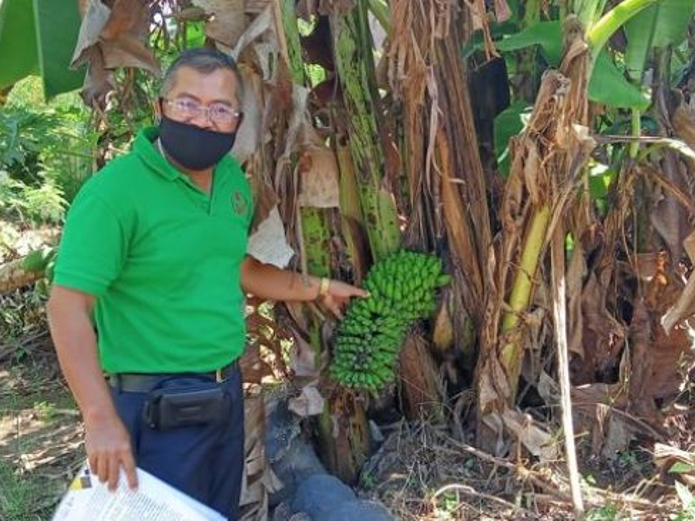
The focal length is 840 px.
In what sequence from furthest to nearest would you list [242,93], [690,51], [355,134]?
[690,51], [355,134], [242,93]

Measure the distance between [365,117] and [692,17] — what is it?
3.62ft

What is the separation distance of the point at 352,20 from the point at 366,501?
51.4 inches

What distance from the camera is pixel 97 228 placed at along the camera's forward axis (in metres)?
1.57

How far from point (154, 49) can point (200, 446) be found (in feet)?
3.58

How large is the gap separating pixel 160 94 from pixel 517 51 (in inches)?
52.5

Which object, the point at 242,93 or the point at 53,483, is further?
the point at 53,483

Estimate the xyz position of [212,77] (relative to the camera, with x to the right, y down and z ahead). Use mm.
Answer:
(-268, -365, 1684)

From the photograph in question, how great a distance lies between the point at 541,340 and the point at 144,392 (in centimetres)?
125

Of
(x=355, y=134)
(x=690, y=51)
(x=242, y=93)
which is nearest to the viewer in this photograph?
(x=242, y=93)

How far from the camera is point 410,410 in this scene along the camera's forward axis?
2.64 m

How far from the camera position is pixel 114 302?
1733 mm

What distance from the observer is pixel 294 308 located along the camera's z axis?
7.69ft

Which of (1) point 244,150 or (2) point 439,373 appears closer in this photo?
(1) point 244,150

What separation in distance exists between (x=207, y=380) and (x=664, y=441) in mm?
1534

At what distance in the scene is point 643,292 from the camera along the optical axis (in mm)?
2661

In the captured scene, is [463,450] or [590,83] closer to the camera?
[590,83]

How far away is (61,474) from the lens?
9.35ft

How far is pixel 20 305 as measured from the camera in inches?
170

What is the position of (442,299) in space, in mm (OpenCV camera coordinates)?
(275, 114, 2452)

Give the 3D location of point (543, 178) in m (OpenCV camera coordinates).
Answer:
(0.50, -0.21, 2.17)

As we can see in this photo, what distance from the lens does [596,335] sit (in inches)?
104

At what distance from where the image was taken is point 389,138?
2365mm
